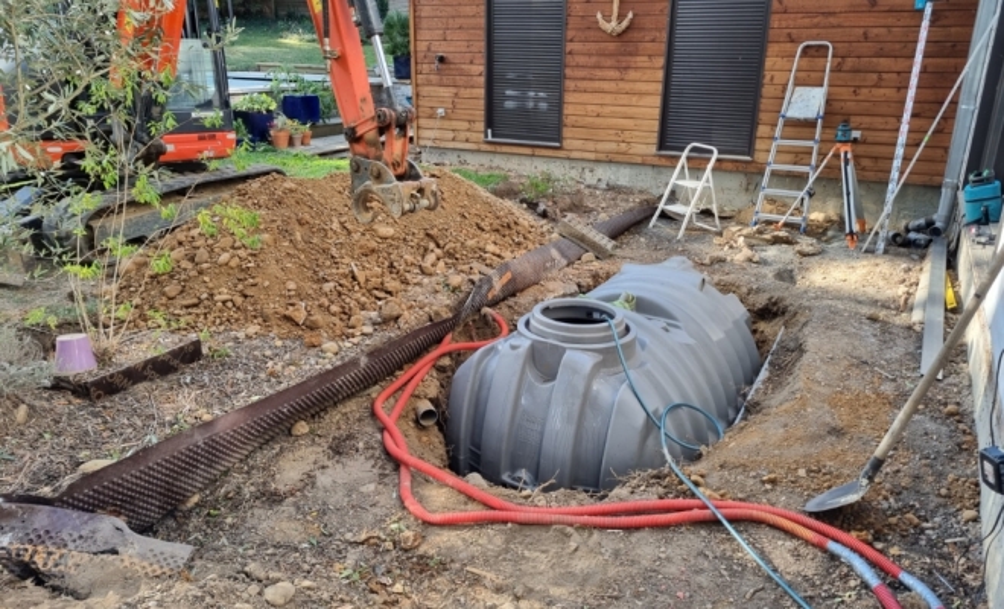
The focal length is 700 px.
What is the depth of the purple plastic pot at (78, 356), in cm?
376.2
